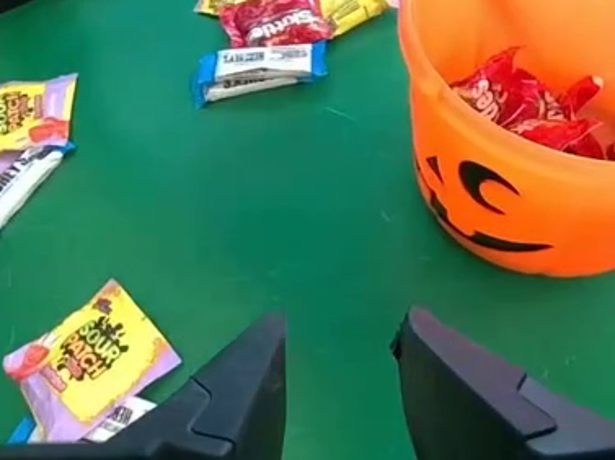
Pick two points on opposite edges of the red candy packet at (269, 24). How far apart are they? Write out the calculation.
True size ≈ 7.6 cm
Edge pixels: (231, 38), (320, 7)
Size in the image = √((320 - 231)² + (38 - 7)²) = 94 px
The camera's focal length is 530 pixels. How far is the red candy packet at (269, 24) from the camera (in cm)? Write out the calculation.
Depth = focal length · true size / size in the image = 530 · 7.6 / 94 = 42.9 cm
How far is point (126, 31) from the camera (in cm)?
45.6
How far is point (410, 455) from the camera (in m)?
0.271
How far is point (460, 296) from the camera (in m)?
0.309
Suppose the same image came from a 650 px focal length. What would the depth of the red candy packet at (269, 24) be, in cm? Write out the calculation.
Depth = focal length · true size / size in the image = 650 · 7.6 / 94 = 52.6 cm
